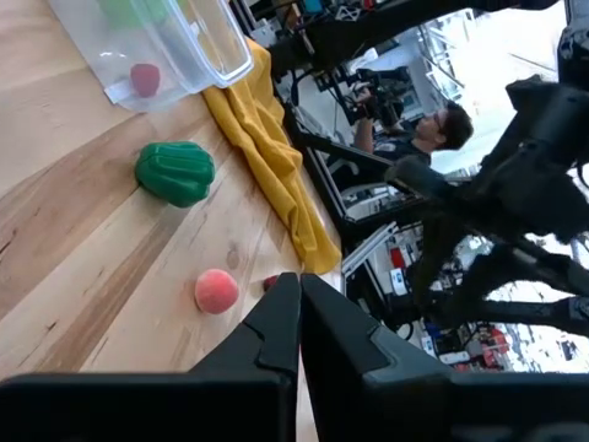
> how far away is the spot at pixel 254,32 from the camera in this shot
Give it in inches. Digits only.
27.0
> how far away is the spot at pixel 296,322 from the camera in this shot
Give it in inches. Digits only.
2.9
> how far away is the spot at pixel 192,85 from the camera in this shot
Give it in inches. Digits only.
10.4
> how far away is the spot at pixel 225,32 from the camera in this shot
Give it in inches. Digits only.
13.1
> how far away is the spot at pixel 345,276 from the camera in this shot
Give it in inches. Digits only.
31.0
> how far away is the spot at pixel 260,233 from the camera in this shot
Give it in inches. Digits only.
18.2
